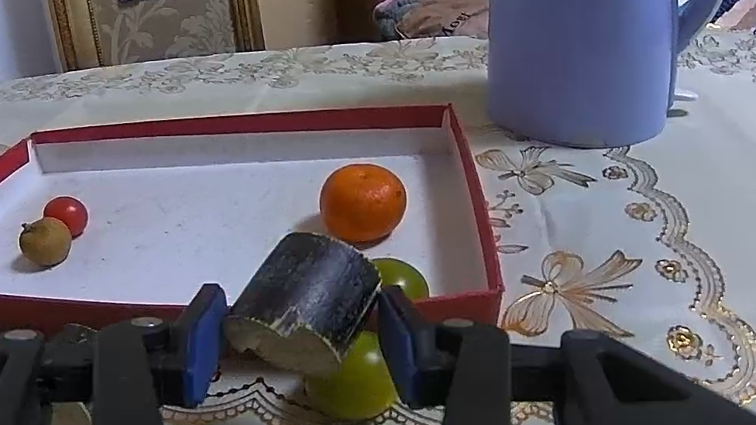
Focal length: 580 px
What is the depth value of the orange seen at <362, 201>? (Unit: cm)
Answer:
28.7
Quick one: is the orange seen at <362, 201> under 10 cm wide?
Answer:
Yep.
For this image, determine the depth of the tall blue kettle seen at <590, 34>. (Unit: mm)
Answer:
349
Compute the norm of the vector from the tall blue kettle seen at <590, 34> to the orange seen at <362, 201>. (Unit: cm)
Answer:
20.4
